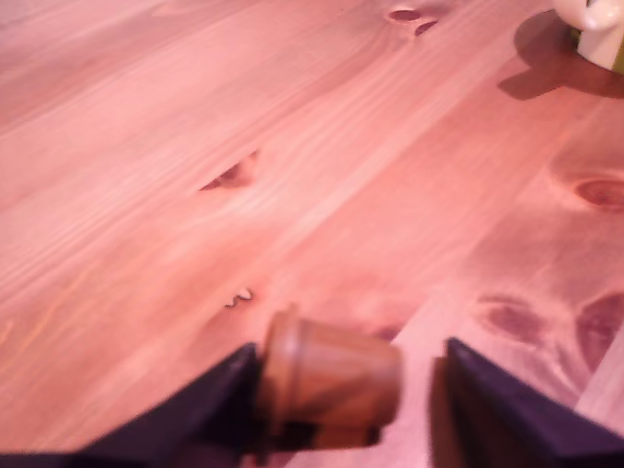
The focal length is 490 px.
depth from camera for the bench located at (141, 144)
8.1in.
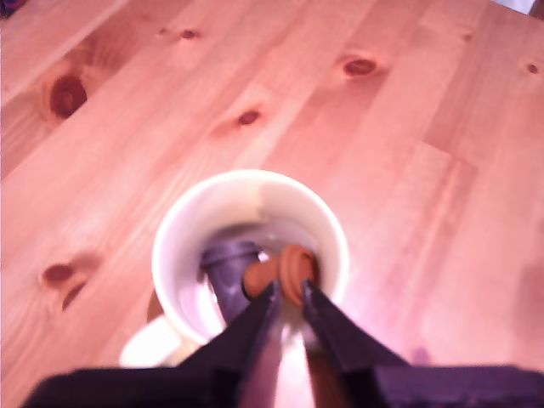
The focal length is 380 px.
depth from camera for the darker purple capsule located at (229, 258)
7.9in.
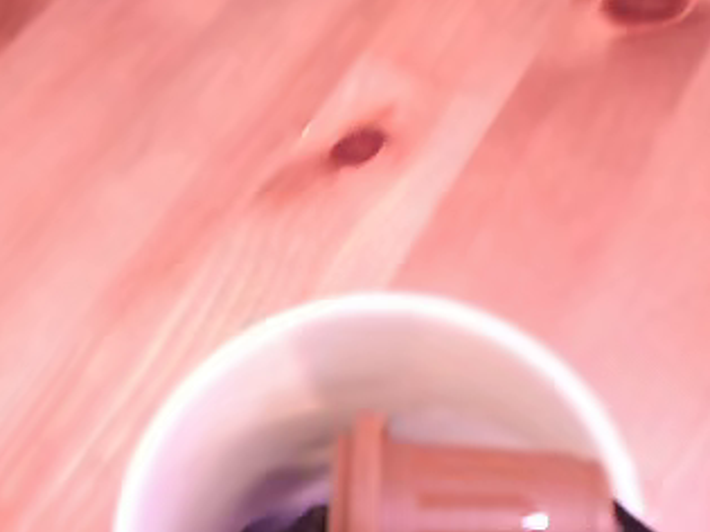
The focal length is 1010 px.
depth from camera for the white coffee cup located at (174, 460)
6.6in.
